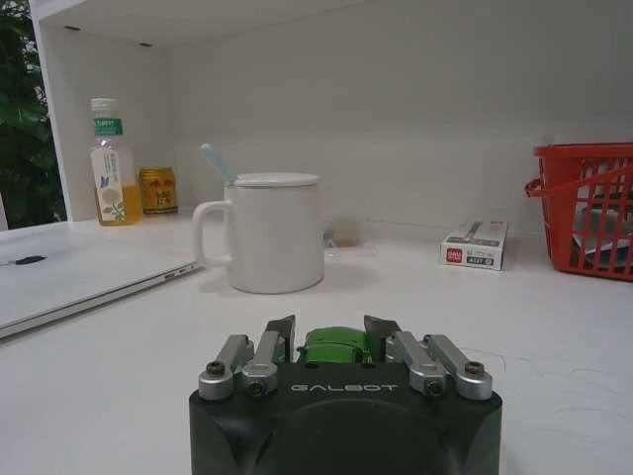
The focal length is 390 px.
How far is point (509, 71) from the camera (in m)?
0.502
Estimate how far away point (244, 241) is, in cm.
33.1
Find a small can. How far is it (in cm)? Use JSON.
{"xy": [156, 191], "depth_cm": 72.0}
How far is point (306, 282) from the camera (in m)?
0.350
